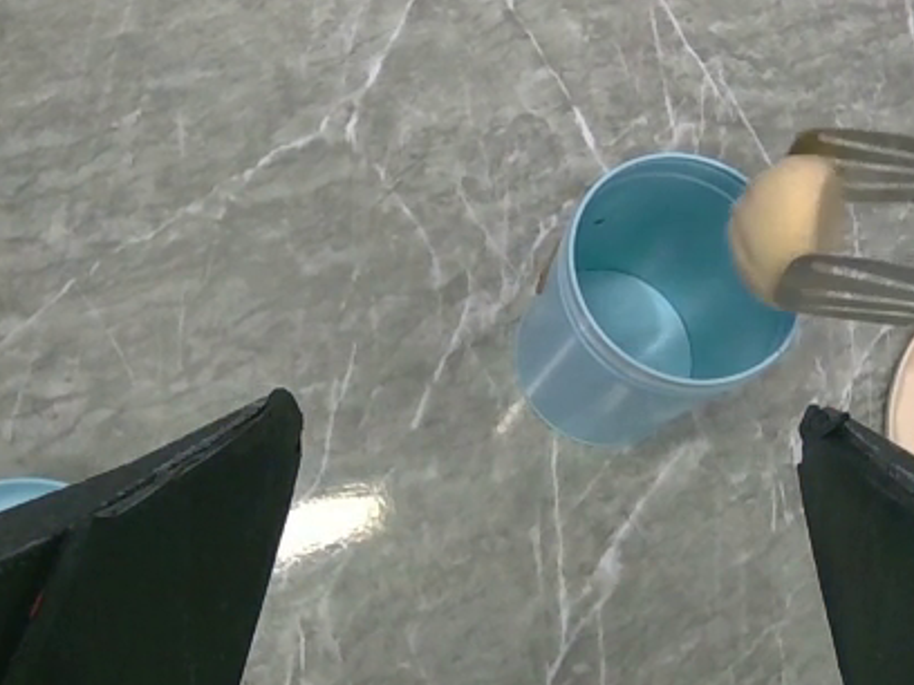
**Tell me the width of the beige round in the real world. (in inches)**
about 1.8 in

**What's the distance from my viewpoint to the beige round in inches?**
about 11.8 in

